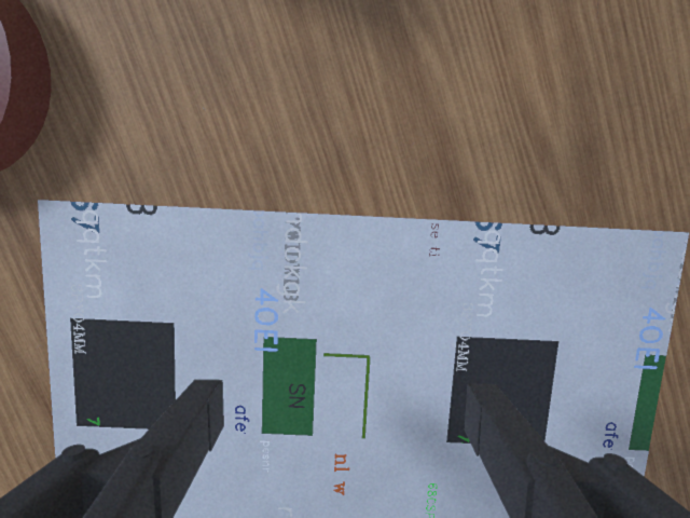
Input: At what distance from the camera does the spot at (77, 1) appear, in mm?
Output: 189 mm
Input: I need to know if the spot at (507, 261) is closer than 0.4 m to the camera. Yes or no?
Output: yes
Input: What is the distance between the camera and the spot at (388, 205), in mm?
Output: 205 mm
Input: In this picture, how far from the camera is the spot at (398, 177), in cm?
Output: 20.3 cm
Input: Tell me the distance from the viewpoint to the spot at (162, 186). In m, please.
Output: 0.203 m
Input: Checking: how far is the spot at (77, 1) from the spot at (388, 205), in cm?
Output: 15.7 cm
